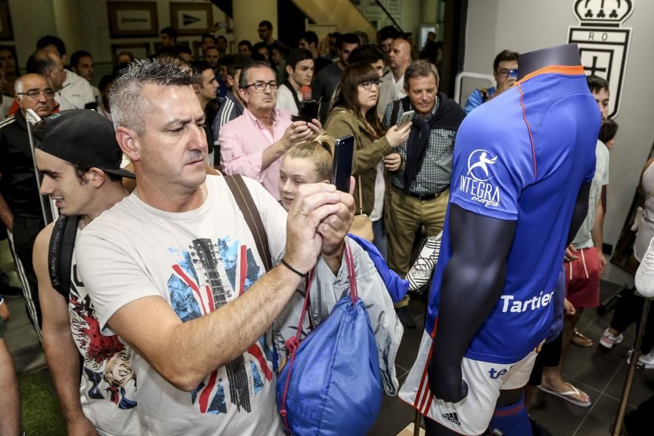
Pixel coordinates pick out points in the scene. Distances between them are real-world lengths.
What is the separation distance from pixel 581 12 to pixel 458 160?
3.28 metres

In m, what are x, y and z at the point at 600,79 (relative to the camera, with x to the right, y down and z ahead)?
(1.55, -0.79, 2.81)

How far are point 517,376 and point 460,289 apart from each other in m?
0.52

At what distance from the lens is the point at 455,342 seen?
4.71 feet

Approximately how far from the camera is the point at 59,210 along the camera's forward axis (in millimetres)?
1580

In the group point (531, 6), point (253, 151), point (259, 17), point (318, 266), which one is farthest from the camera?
point (259, 17)

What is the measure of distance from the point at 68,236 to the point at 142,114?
0.58 m

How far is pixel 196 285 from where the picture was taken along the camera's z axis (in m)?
1.20

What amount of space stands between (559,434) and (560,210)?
1.70 metres

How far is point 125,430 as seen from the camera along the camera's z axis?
153 centimetres

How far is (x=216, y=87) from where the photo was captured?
4.91m

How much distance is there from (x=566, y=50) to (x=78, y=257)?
1.43 meters

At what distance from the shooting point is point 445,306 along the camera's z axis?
1432mm

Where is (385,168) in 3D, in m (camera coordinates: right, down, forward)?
(0.42, -0.35, 3.56)

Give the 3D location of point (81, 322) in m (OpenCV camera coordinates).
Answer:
(-0.74, 0.32, 1.49)

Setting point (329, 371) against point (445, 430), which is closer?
point (329, 371)

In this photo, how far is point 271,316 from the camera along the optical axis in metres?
1.03

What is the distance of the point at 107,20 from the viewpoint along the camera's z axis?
976 cm

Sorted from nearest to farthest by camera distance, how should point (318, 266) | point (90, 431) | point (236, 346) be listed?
point (236, 346) → point (318, 266) → point (90, 431)

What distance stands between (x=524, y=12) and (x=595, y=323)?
2.60 m

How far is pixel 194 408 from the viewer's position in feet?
3.97

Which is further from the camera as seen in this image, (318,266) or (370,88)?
(370,88)

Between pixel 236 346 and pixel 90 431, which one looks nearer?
pixel 236 346
